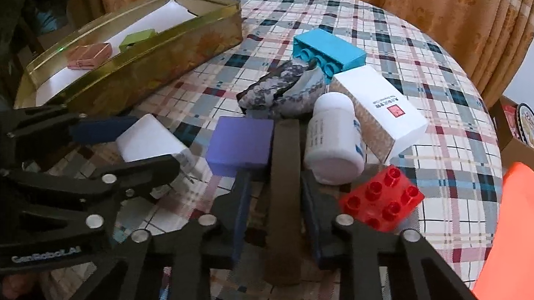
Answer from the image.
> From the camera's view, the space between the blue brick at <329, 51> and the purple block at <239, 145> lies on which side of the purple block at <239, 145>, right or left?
right
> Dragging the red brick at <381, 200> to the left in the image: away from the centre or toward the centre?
toward the centre
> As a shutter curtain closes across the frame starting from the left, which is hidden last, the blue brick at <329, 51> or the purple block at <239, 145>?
the blue brick
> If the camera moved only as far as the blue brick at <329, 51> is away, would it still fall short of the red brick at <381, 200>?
no
